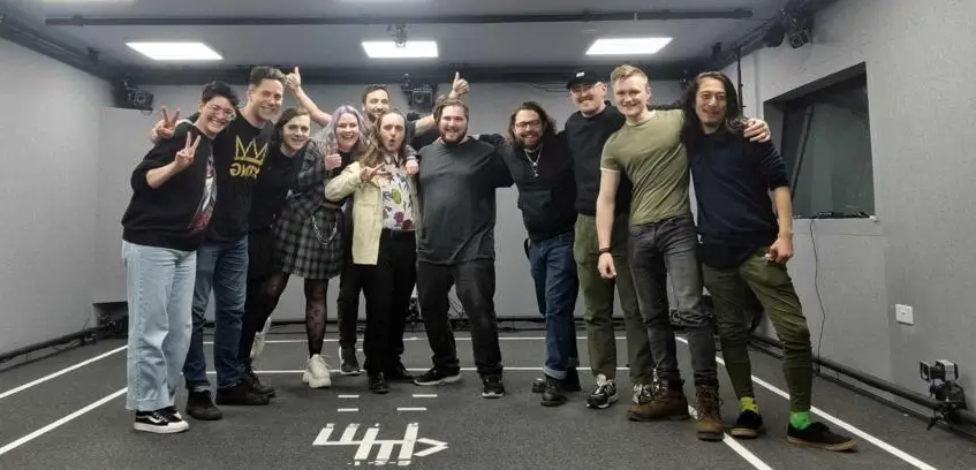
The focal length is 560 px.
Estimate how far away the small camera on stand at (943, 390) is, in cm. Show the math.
Edge pixels: (939, 359), (947, 423)
Actual size ≈ 27.8 cm
Size in the image = √((947 − 939)² + (423 − 359)²) = 64 px
Distance = focal length × actual size ÷ size in the image = 560 × 27.8 ÷ 64 = 243.2 cm
